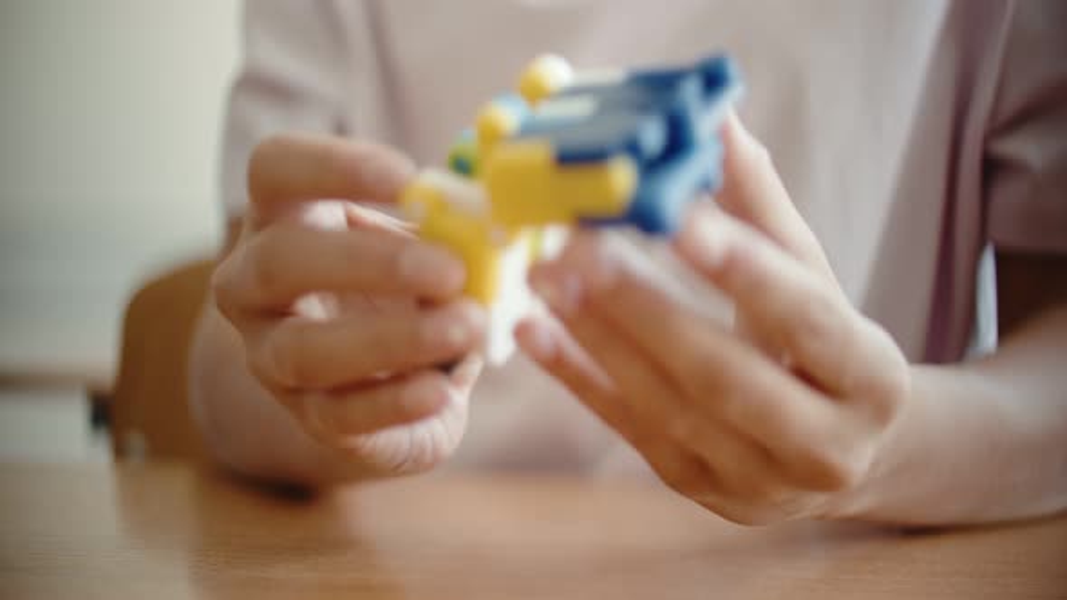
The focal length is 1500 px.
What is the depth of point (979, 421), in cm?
48.4
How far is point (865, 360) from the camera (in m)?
0.367
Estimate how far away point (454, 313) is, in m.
0.370
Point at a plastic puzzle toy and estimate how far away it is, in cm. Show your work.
Location: (572, 170)
Endpoints: (438, 243), (738, 76)
Span in pixels = √((738 − 438)² + (243 − 76)²) = 343 px
Physical span ≈ 8.3 cm
Depth = focal length × physical span / span in pixels = 1500 × 8.3 / 343 = 36.3 cm
